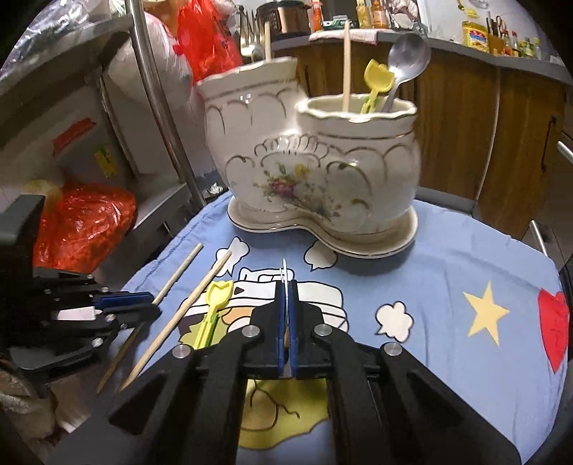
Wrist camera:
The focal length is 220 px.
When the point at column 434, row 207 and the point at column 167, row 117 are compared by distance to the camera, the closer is the point at column 434, row 207.
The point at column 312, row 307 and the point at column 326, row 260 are 88 mm apart.
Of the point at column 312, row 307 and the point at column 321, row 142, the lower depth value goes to the point at column 312, row 307.
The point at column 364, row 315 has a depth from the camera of 142 mm.
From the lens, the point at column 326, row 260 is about 182 mm away.
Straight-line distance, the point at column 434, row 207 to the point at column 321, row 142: 162 mm.
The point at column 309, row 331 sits 82 mm from the camera.
